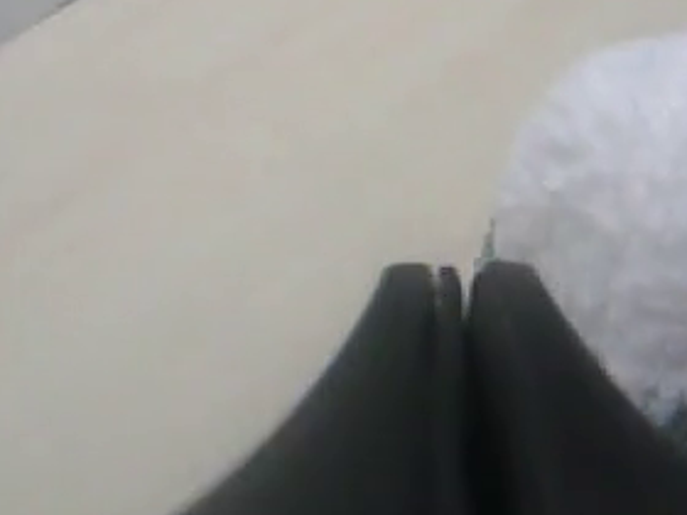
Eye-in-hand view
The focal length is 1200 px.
**Question:** What's the depth to pixel <450, 160>?
**Answer:** About 21.8 inches

**Question:** I need to know which of pixel <79, 99> and pixel <261, 315> is farther from the camera.
**Answer:** Pixel <79, 99>

**Question:** Give me the range from the camera to pixel <38, 376>.
**Answer:** About 20.7 inches

**Question:** how far is it pixel <141, 400> to pixel <38, 376>
**Answer:** About 2.0 inches

**Question:** What distance separates pixel <450, 160> from pixel <13, 197>?
**Answer:** About 8.4 inches

